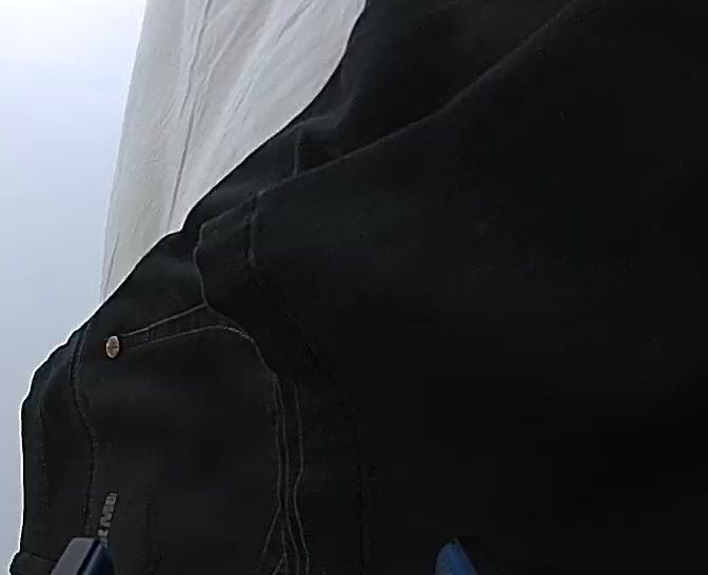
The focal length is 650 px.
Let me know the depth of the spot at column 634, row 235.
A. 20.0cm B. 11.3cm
B
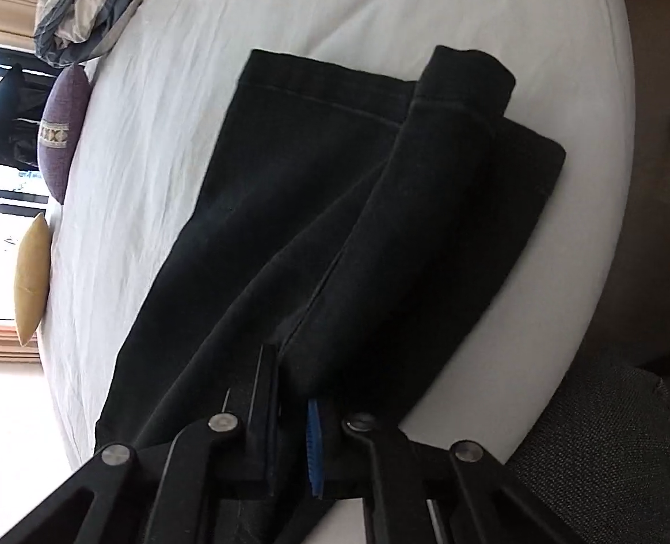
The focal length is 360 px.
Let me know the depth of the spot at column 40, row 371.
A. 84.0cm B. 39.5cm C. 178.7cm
C
